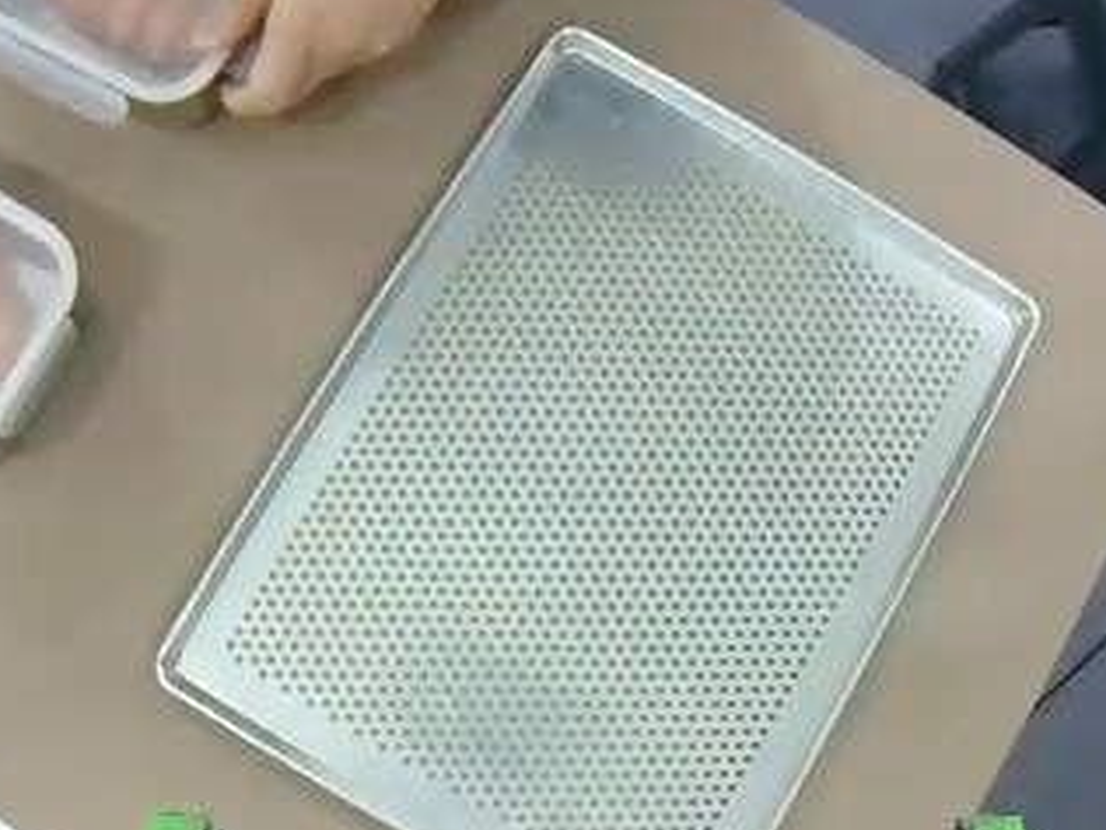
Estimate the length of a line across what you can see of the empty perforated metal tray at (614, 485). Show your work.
Physical size ≈ 31.0 cm
Edge pixels: (347, 344), (872, 653)
Size in the image = sqrt((872 - 347)^2 + (653 - 344)^2) = 609 px
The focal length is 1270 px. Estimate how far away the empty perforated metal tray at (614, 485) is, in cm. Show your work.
Depth = focal length * physical size / size in the image = 1270 * 31.0 / 609 = 64.6 cm
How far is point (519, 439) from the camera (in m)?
0.636
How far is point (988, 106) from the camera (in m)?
1.558
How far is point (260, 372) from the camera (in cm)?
63.1
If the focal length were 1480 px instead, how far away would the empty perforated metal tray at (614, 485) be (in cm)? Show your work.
Depth = focal length * physical size / size in the image = 1480 * 31.0 / 609 = 75.3 cm
